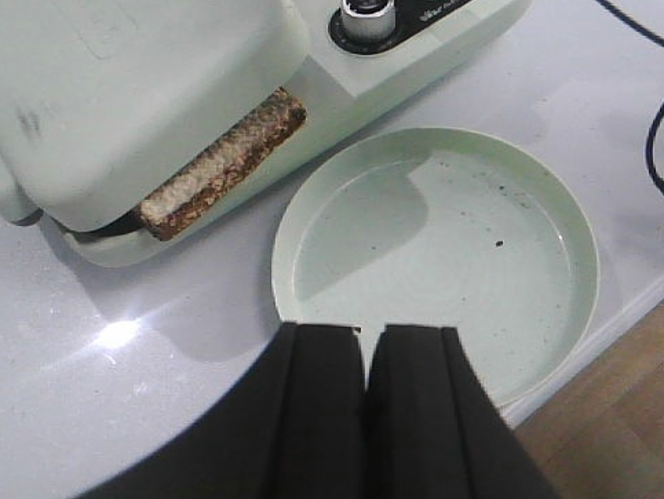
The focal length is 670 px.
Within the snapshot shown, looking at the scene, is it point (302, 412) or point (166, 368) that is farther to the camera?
point (166, 368)

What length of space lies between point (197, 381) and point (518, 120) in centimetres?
26.3

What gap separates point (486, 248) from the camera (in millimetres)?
397

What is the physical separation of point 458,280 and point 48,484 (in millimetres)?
244

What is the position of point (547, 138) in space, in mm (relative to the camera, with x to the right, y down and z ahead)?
(142, -73, 437)

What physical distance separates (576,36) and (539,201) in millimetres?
152

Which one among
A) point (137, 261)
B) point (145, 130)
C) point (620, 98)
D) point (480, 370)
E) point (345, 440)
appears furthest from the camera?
point (620, 98)

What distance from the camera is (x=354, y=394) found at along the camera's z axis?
9.5cm

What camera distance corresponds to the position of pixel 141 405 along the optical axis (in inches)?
15.10

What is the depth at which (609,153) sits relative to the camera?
42.5 centimetres

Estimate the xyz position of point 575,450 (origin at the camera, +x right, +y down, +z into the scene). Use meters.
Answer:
(0.383, 0.315, 1.065)

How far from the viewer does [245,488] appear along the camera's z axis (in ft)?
0.240

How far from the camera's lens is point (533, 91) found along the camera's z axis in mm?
457

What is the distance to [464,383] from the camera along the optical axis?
0.097 metres

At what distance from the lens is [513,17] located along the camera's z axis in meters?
0.436

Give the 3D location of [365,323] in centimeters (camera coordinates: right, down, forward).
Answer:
(1.9, 4.2, 38.5)

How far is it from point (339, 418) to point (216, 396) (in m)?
0.304

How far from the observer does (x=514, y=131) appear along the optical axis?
0.442m

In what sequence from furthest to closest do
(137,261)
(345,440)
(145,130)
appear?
(137,261) → (145,130) → (345,440)

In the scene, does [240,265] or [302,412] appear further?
[240,265]

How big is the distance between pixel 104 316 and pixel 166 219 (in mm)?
97

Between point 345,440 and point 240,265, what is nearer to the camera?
point 345,440
